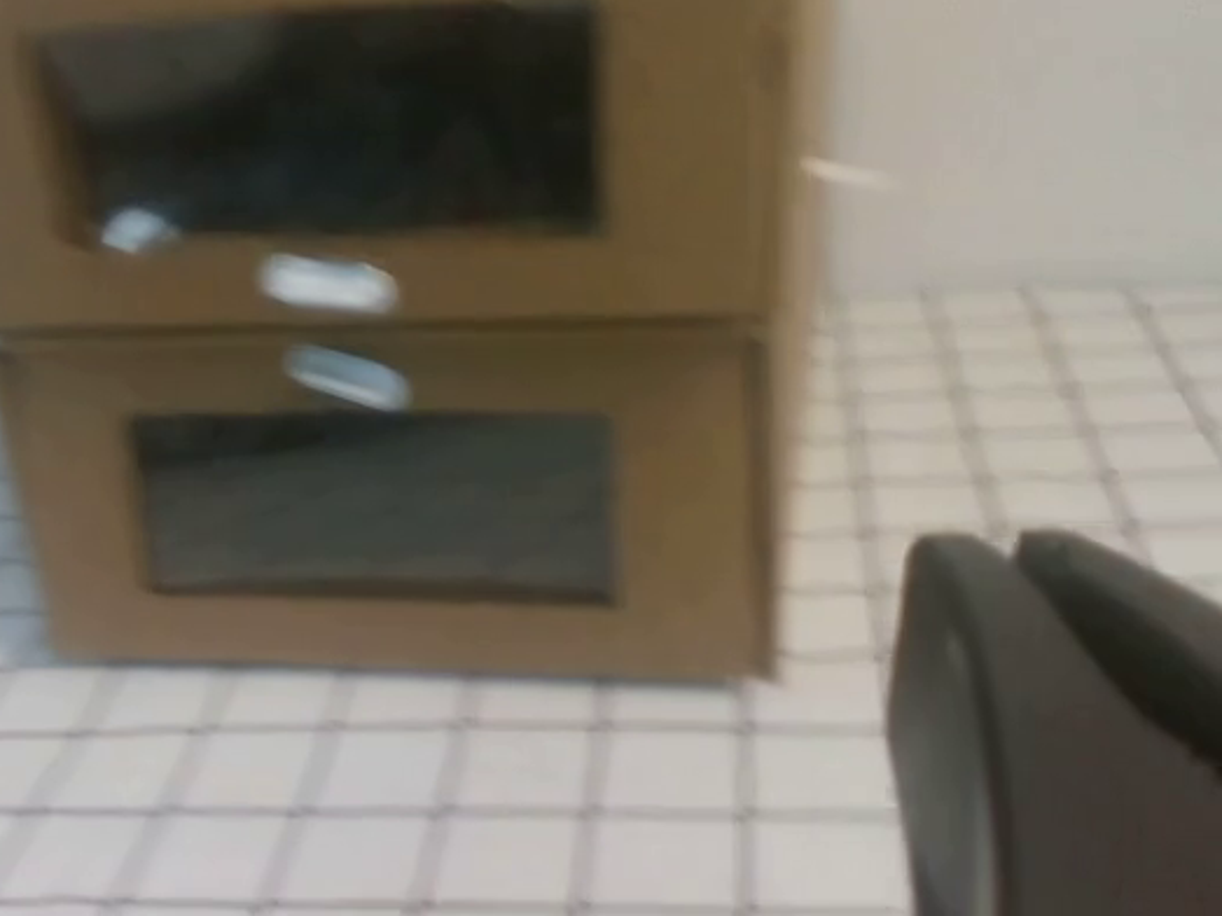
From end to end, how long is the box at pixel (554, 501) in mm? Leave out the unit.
283

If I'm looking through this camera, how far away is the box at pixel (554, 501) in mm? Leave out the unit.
491

